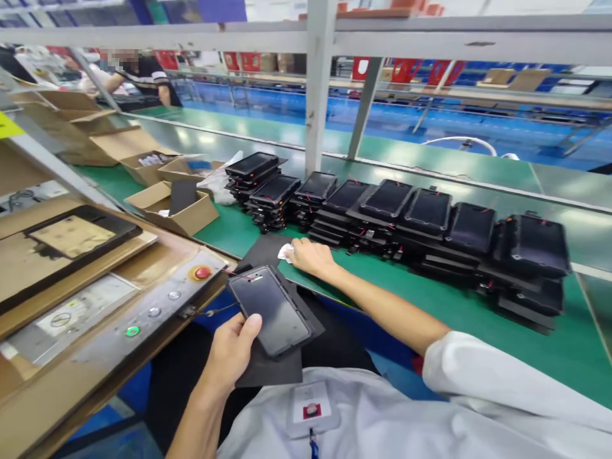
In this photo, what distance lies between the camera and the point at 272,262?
54.6cm

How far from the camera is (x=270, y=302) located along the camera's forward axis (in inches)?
12.47

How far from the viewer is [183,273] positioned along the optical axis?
17.32 inches

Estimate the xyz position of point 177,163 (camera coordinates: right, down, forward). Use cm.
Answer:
(-49.9, -34.1, 74.3)

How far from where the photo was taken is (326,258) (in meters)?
0.48

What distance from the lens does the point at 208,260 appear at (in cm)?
47.7

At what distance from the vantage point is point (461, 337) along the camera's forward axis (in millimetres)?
302

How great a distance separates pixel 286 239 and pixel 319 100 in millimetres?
481

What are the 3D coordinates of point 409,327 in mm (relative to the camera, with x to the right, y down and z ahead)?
(166, 210, 336)

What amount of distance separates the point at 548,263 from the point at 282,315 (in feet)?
1.55

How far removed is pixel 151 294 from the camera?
1.310 ft

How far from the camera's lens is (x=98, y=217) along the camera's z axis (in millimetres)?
444

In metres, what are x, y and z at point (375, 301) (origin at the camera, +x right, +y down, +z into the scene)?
(0.126, 0.176, 0.379)

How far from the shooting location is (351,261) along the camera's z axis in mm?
586

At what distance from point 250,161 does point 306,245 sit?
36.2 centimetres
